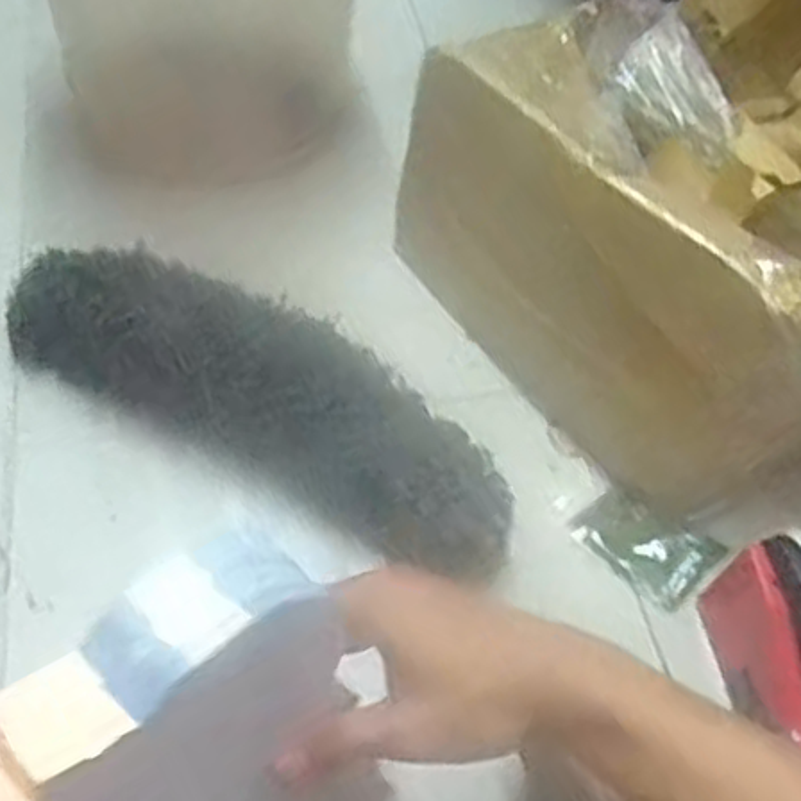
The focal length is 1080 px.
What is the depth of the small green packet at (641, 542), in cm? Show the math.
Opposite edges: (579, 511), (705, 586)
Physical size ≈ 9.4 cm
Size in pixels = √((705 - 579)² + (586 - 511)²) = 147 px
Depth = focal length · physical size / size in pixels = 1080 · 9.4 / 147 = 69.1 cm
